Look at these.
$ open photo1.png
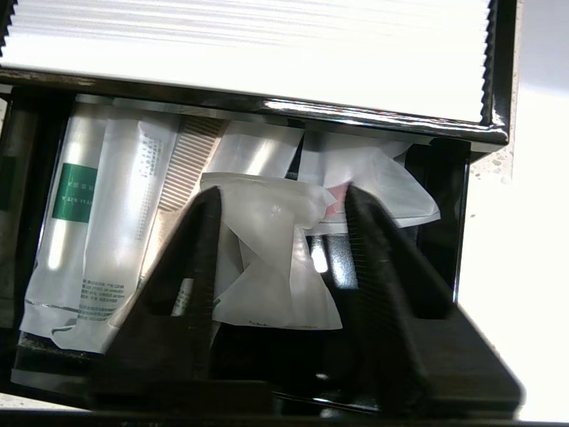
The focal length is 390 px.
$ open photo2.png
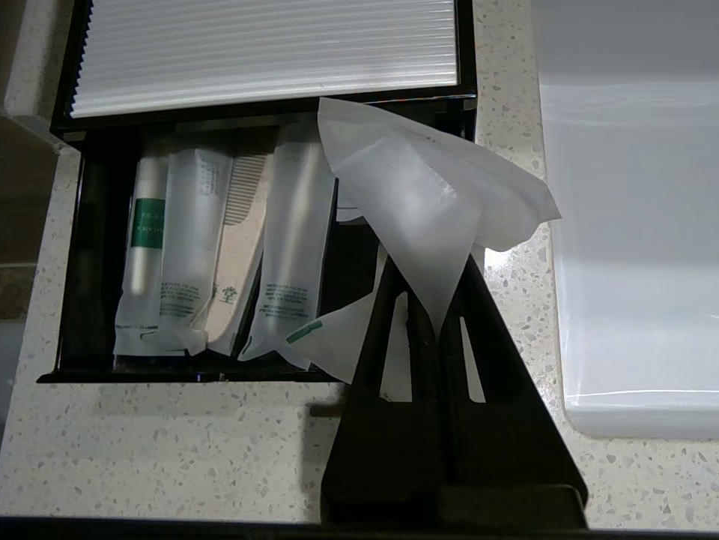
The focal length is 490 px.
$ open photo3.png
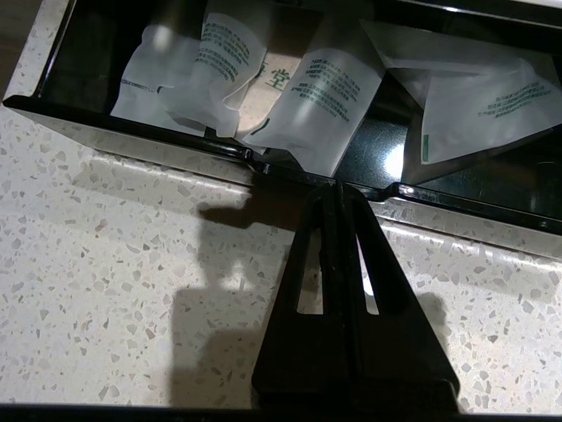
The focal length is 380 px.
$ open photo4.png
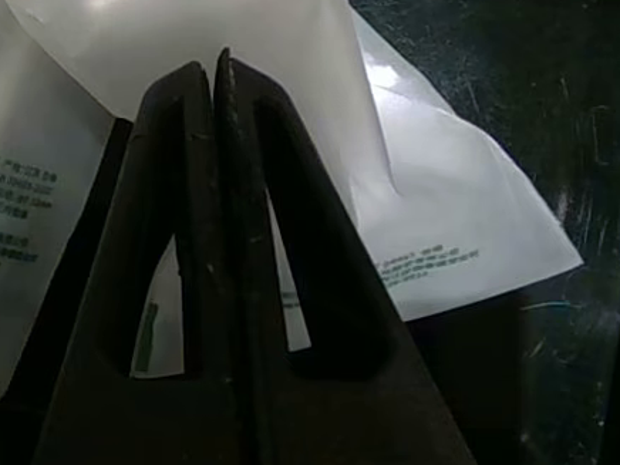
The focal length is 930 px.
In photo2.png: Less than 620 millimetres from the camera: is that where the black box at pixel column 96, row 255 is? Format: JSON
{"value": true}
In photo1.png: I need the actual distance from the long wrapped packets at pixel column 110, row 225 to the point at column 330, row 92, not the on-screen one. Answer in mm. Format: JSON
{"value_mm": 112}
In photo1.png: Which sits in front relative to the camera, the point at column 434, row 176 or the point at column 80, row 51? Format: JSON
{"value": "point at column 80, row 51"}
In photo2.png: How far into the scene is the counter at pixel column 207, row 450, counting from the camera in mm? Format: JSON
{"value_mm": 265}
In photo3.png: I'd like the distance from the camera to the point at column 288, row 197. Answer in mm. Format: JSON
{"value_mm": 162}
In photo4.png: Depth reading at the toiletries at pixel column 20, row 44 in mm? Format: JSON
{"value_mm": 128}
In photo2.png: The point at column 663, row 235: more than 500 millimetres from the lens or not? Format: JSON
{"value": false}
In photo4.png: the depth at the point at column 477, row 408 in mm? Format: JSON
{"value_mm": 162}
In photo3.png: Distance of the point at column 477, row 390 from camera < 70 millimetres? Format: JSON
{"value": false}
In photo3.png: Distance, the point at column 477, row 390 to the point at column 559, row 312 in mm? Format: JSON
{"value_mm": 46}
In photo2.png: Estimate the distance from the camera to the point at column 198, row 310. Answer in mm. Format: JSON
{"value_mm": 254}
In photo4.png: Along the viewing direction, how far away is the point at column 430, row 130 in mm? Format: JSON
{"value_mm": 143}
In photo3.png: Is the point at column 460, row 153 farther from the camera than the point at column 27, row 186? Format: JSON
{"value": false}
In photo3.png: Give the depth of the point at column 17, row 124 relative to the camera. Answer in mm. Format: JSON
{"value_mm": 190}
